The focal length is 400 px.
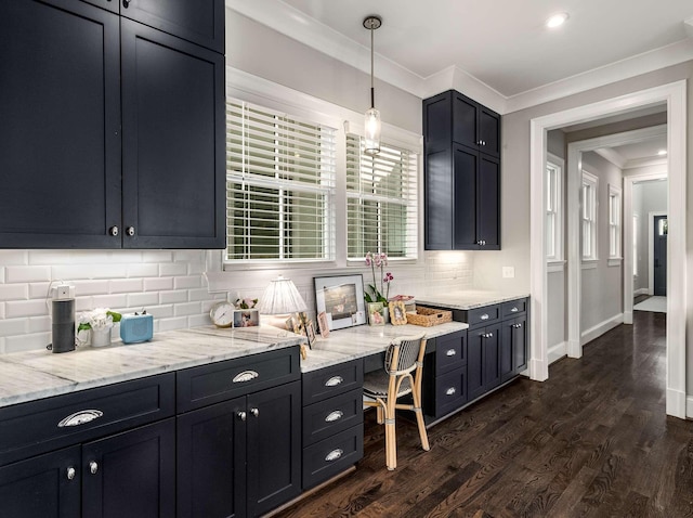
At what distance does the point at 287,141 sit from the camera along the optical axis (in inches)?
112

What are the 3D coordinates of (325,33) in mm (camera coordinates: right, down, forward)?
(-158, -1688, 2965)

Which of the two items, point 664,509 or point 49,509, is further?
point 664,509

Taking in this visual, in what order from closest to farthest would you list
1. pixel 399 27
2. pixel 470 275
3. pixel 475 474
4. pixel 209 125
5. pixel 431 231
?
pixel 209 125 < pixel 475 474 < pixel 399 27 < pixel 431 231 < pixel 470 275

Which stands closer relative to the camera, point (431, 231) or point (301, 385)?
point (301, 385)

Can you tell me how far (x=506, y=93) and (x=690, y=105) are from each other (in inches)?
62.6

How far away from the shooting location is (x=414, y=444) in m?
2.84

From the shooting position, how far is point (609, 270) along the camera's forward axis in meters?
6.62

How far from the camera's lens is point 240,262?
254 centimetres

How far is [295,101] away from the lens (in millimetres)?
2859

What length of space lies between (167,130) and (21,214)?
698mm

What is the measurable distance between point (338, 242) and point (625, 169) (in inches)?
268

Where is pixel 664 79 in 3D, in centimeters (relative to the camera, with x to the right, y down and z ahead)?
(273, -154, 341)

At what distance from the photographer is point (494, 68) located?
3703 millimetres

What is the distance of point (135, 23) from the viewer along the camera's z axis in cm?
178

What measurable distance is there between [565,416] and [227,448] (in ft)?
9.46

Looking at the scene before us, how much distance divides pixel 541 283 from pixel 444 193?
1.45 metres

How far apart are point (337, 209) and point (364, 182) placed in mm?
462

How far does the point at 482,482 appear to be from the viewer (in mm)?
2391

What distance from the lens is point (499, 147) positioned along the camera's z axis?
4.45 meters

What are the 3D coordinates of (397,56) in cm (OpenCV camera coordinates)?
(44, -173, 341)

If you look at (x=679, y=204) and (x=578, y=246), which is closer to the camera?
(x=679, y=204)

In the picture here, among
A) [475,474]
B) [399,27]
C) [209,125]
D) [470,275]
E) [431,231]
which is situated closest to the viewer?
[209,125]
